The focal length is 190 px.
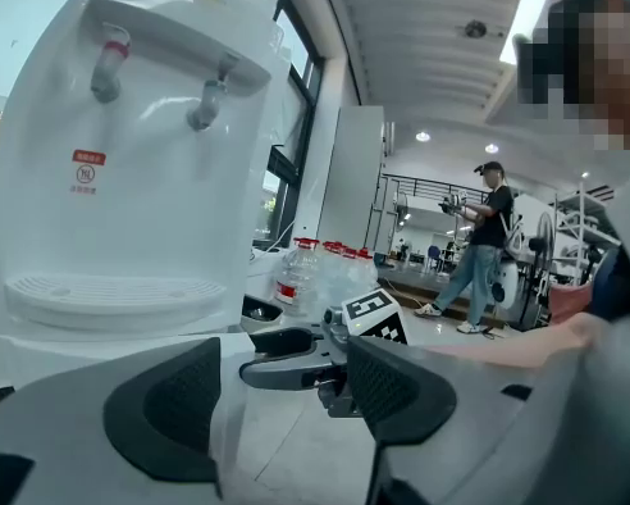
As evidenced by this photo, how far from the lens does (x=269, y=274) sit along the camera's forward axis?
1063mm

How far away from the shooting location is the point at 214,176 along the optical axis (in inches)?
8.17

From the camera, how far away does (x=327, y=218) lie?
168.4cm

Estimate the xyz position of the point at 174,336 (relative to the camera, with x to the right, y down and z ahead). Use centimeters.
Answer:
(-15.8, 9.9, 17.7)

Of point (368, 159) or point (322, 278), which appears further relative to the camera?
point (368, 159)

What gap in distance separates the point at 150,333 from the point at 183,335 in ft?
0.134

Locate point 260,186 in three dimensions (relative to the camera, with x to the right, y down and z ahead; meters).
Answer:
(-0.068, -0.085, 0.232)

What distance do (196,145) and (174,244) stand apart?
4.78 inches

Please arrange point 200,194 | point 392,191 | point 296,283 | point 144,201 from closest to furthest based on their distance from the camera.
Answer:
point 144,201
point 200,194
point 296,283
point 392,191

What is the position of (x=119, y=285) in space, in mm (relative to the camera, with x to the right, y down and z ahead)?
(-194, 35, 135)

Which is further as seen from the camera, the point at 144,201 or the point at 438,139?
the point at 438,139

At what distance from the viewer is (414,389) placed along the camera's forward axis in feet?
0.179

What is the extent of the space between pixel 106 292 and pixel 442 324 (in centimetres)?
214.0

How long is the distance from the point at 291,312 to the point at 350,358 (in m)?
0.982

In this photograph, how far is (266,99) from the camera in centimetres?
20.8

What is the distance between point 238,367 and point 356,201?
1.609 m

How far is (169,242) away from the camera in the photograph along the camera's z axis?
0.183 m

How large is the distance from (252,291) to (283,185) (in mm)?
1141

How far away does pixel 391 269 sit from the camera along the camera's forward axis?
302.6cm

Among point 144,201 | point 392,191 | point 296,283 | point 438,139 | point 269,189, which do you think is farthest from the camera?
point 438,139

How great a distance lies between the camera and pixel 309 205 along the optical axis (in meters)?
1.703

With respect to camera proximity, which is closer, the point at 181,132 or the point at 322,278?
the point at 181,132

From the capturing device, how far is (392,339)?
0.648 feet
